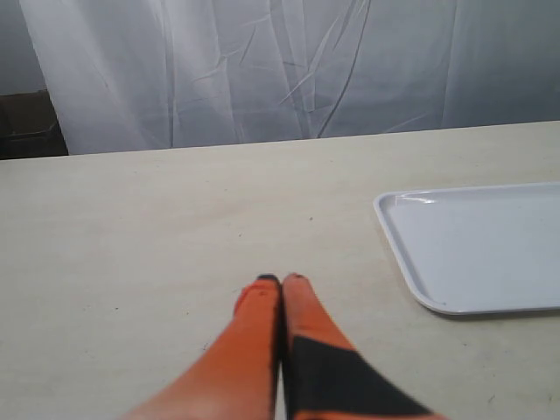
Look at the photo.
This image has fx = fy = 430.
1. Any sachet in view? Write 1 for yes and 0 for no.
0
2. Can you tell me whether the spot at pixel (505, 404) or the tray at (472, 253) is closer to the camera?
spot at pixel (505, 404)
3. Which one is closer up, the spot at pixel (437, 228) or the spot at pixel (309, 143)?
spot at pixel (437, 228)
